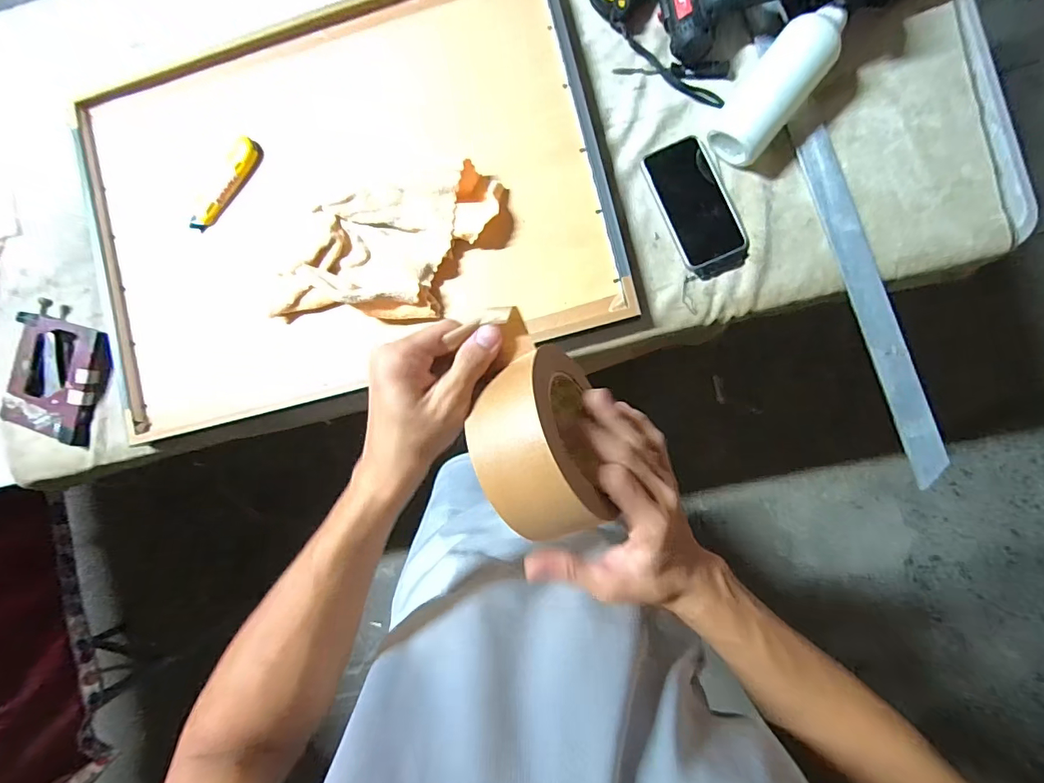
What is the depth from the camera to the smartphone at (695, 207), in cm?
57.7
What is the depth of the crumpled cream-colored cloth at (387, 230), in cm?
58.8
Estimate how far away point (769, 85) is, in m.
0.505
